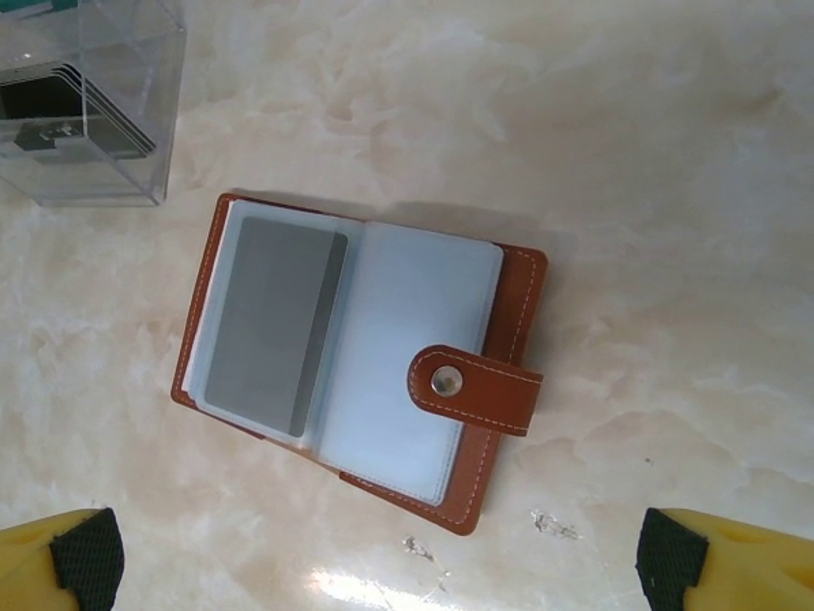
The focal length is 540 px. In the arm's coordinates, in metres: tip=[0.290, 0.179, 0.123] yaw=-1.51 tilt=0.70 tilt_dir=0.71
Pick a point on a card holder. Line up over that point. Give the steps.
Card holder: pixel (446, 403)
Where the gripper would land: (521, 455)
Offset right in the image ≈ -0.014 m
Offset up in the image ≈ 0.021 m
Image right, in the arm's axes = (cos(yaw), sin(yaw)) = (cos(-1.51), sin(-1.51)) = (0.061, -0.998)
Image up, in the arm's axes = (-sin(yaw), cos(yaw)) = (0.998, 0.061)
Move = offset right × image right + offset up × image up = -0.014 × (0.061, -0.998) + 0.021 × (0.998, 0.061) = (0.020, 0.015) m
Target = tip + move = (0.290, 0.179) + (0.020, 0.015) = (0.310, 0.194) m
Distance to move = √(0.020² + 0.015²) = 0.025 m
Lined up before moving (within 0.02 m)? 0.025 ≥ 0.02, so no
